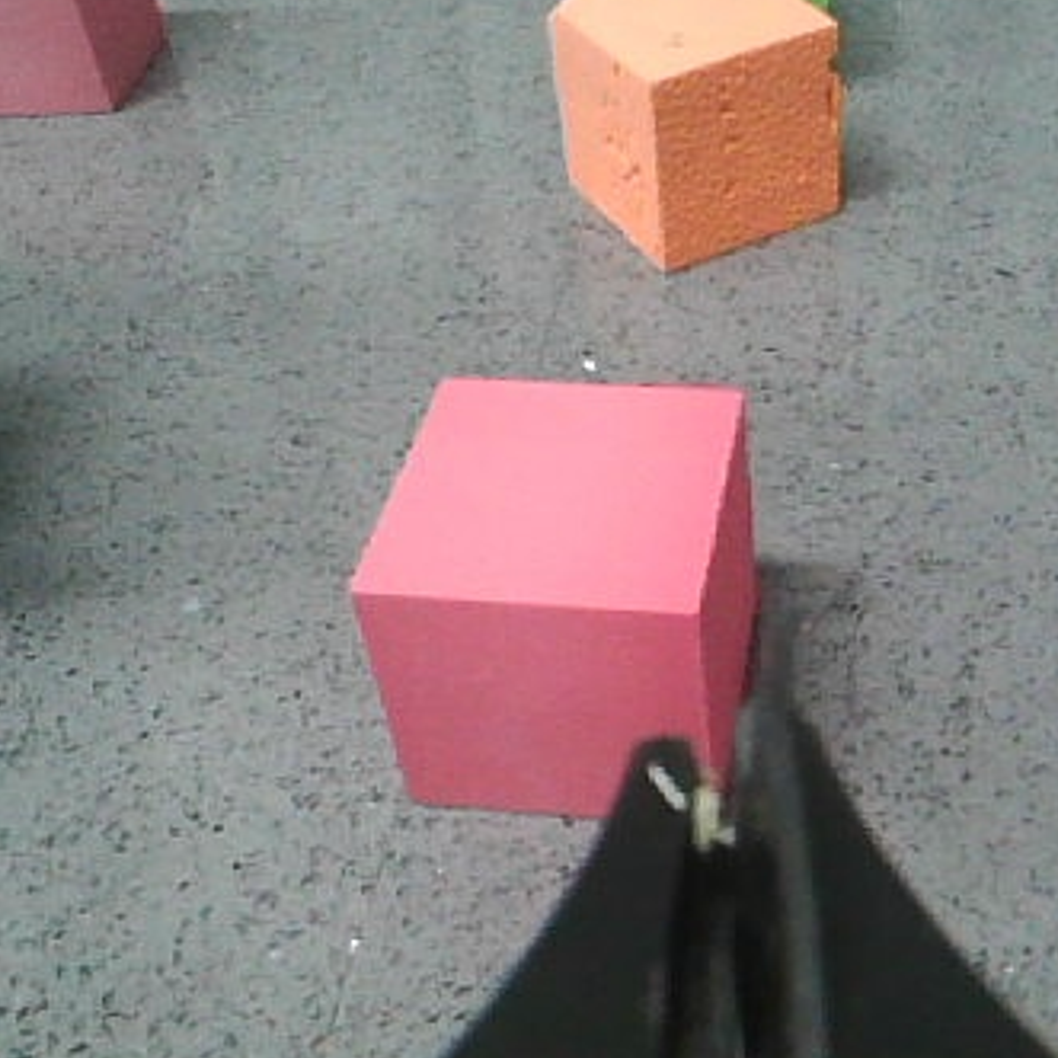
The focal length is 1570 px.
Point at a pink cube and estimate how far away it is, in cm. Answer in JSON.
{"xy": [557, 580], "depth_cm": 27.0}
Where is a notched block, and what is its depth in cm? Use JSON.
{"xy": [698, 84], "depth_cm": 41.5}
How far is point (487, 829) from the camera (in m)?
0.304
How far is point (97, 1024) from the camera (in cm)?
27.8
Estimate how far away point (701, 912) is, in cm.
9.1
